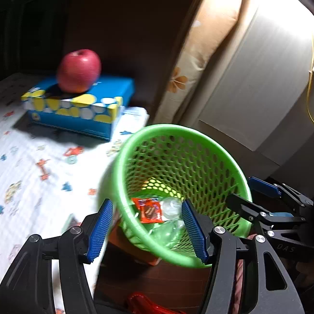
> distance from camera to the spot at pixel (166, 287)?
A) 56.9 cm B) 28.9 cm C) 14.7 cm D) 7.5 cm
A
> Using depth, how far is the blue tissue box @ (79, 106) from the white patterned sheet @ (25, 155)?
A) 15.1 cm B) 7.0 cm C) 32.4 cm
A
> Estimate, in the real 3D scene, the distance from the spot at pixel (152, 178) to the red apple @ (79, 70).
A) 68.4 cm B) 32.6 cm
B
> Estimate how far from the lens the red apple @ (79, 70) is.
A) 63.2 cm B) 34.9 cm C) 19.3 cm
C
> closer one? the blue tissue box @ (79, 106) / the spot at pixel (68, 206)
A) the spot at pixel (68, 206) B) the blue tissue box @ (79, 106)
A
